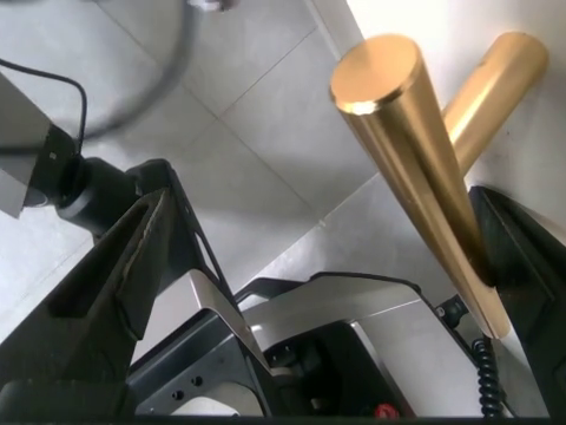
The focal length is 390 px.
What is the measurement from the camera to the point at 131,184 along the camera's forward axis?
0.477 m

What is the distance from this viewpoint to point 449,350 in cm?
46.1

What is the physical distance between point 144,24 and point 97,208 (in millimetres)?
269

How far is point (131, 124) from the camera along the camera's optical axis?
2.041 ft

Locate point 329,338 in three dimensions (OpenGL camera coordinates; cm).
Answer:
(6.7, -17.8, -54.8)

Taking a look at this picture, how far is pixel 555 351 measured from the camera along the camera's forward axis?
80 mm

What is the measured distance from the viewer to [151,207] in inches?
4.51

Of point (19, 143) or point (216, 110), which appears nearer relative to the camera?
point (19, 143)

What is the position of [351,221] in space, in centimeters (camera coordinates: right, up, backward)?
(16.2, -2.0, -90.1)

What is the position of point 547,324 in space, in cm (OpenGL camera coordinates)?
(5.8, -2.4, -8.3)

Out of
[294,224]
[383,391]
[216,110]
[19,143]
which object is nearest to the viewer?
[19,143]

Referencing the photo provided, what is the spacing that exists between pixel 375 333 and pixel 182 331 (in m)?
0.269

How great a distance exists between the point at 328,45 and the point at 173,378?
1.756ft

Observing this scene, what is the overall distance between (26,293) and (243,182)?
1.418ft

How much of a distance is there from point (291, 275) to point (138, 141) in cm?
50.7

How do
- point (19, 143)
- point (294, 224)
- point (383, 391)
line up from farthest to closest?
1. point (294, 224)
2. point (383, 391)
3. point (19, 143)

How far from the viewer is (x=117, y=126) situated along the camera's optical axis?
0.616 metres

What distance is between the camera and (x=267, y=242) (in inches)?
37.12

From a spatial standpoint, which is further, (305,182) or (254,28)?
(305,182)

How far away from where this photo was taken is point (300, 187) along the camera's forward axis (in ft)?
2.770

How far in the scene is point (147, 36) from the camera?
541 millimetres

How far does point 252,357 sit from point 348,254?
0.539 metres

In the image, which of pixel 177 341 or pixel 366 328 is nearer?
pixel 177 341
